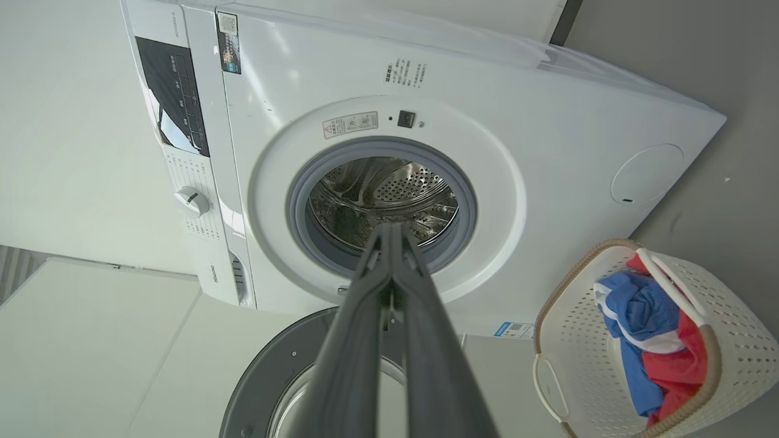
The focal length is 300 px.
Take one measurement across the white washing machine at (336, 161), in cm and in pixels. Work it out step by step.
Real span ≈ 80.9 cm
Edges: (160, 141), (660, 199)
Apparent span = √((660 − 160)² + (199 − 141)²) = 503 px
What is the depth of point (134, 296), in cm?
140.9
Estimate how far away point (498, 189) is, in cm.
49.7
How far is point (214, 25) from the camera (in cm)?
34.0
